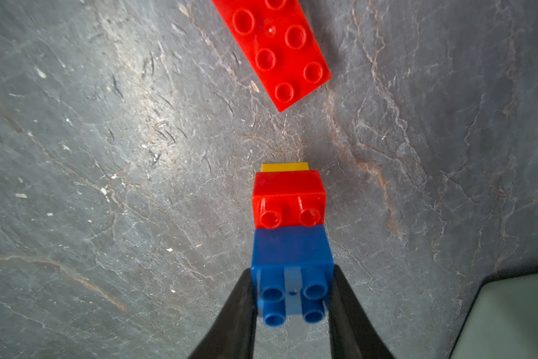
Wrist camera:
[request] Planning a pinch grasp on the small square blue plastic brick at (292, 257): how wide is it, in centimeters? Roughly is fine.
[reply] 3 centimeters
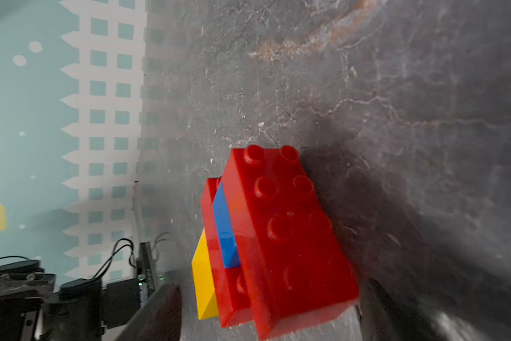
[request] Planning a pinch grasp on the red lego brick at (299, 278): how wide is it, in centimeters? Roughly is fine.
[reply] 4 centimeters
